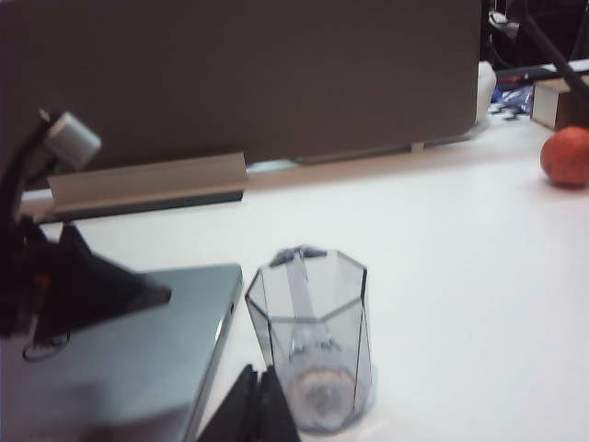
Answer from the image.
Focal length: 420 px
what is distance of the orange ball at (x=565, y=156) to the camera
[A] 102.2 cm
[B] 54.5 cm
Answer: B
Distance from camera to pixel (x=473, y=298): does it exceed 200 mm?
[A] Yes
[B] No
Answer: A
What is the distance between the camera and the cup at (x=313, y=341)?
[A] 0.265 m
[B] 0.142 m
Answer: A
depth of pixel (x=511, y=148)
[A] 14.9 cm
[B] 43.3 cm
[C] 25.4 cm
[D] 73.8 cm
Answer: D
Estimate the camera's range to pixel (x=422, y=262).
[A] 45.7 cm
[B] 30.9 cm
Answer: A
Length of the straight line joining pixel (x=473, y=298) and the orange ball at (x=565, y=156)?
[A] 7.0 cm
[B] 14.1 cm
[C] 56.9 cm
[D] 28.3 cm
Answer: D
